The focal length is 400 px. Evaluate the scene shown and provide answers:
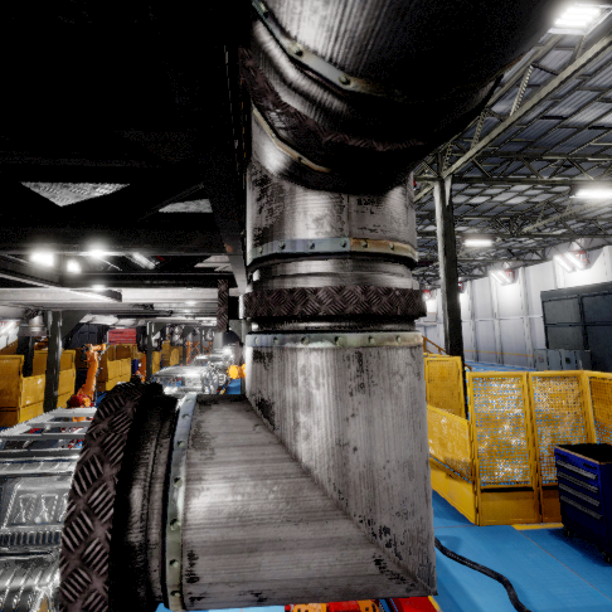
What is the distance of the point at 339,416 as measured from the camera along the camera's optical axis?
937 millimetres

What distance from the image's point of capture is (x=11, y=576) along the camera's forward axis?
2.81 metres

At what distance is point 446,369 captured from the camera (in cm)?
1084

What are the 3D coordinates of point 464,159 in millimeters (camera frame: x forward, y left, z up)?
(12217, -4808, 4531)

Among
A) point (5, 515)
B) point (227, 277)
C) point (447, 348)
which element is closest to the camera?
point (227, 277)

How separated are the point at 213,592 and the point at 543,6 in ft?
3.79

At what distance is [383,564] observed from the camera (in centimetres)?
94

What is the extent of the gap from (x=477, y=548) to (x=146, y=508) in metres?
6.32

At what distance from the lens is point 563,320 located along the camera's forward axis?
1628 cm

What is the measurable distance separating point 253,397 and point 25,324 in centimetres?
869

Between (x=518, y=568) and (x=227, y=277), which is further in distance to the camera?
(x=518, y=568)

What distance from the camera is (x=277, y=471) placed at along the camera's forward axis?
934 millimetres

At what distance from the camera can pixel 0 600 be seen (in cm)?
271

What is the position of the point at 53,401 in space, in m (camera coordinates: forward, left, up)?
(8.00, 5.05, -1.87)

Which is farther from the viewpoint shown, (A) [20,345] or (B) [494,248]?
(B) [494,248]

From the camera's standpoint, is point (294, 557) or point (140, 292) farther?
point (140, 292)

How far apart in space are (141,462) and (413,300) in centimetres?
74

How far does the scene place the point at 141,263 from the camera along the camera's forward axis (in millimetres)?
4362

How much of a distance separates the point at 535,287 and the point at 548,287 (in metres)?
1.33

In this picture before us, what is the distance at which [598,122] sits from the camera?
1232 centimetres

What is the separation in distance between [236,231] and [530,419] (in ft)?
21.6

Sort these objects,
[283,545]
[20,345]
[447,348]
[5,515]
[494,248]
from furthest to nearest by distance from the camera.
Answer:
1. [494,248]
2. [20,345]
3. [447,348]
4. [5,515]
5. [283,545]

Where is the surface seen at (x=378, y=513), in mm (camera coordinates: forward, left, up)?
(937, -155, -448)
